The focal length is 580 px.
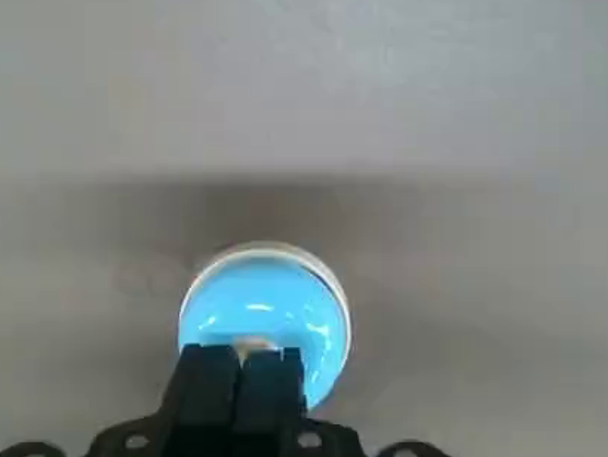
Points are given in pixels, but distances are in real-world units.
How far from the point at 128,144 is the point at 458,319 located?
0.139 metres

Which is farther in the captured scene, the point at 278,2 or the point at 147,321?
the point at 147,321

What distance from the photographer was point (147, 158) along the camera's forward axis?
208mm

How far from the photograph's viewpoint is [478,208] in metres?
0.210

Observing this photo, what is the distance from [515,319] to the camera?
0.218 meters

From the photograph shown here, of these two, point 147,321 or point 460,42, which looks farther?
point 147,321

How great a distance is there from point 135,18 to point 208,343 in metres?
0.116

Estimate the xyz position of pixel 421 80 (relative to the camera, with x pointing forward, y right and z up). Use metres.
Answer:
(0.202, 0.041, 0.052)

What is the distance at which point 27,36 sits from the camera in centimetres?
20.0

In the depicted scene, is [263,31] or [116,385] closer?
[263,31]

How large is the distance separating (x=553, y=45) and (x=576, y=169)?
0.045m

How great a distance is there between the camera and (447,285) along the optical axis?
0.216 metres

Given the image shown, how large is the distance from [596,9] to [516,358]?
0.128m

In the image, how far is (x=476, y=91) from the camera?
0.202 meters

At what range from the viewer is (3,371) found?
225 millimetres

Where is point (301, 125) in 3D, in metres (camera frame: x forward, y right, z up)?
(0.205, -0.001, 0.037)

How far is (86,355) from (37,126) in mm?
90

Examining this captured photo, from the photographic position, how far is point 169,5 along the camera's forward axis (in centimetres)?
19.8

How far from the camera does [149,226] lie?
21.3cm

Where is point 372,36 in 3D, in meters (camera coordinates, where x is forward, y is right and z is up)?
(0.199, 0.024, 0.067)

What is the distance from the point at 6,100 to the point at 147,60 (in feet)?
0.182
